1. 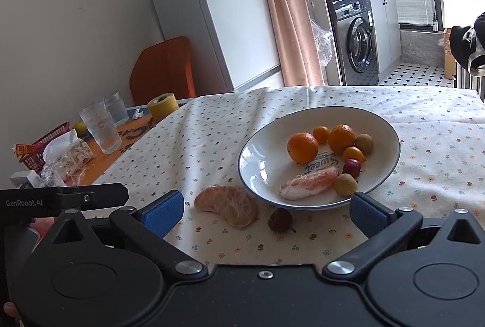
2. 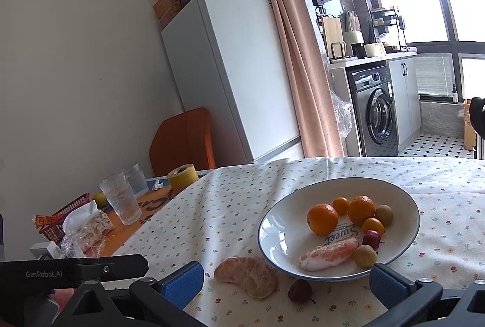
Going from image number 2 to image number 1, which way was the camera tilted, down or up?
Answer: down
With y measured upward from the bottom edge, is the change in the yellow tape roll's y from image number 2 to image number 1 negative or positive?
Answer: positive
